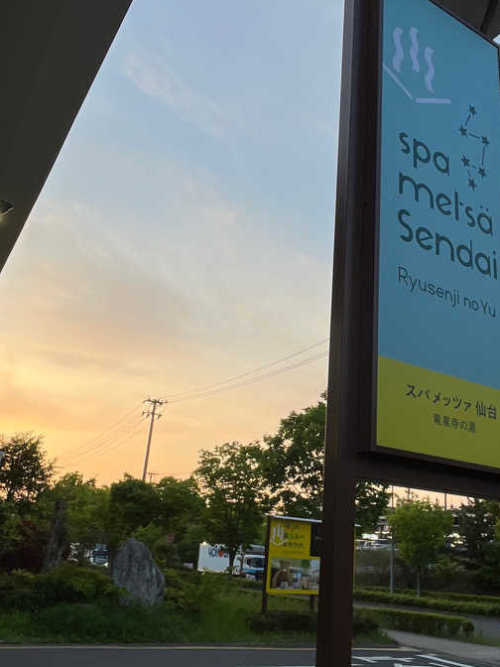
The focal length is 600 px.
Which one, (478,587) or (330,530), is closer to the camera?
(330,530)

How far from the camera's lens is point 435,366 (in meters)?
7.47

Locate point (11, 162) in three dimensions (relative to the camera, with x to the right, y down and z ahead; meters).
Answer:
(-4.46, -3.21, 11.81)

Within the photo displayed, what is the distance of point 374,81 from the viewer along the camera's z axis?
8.08 metres

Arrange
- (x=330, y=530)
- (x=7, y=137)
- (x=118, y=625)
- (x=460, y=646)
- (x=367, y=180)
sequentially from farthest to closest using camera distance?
1. (x=460, y=646)
2. (x=118, y=625)
3. (x=7, y=137)
4. (x=367, y=180)
5. (x=330, y=530)

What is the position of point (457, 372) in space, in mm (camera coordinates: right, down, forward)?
(2731, 518, 7689)

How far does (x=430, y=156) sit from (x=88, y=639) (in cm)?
1271

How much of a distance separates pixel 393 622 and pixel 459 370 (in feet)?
66.3

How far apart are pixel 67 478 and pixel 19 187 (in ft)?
153

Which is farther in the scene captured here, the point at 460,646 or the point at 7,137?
the point at 460,646

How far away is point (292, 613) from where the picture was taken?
730 inches

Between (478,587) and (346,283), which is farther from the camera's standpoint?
(478,587)

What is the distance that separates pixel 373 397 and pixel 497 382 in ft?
8.03

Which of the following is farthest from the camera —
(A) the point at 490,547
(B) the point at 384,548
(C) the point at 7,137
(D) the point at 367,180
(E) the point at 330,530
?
(B) the point at 384,548

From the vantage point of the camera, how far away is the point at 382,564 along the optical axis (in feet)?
180

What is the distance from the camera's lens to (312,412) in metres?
34.6

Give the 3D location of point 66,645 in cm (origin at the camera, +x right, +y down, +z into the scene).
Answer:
(-397, 684, 1332)

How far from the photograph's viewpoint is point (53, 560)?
1989 cm

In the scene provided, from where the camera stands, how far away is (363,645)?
59.0 feet

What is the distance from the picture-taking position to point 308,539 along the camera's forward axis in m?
18.8

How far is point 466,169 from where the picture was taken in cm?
875

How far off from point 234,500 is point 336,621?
98.8 feet

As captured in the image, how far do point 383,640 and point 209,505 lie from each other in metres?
18.3
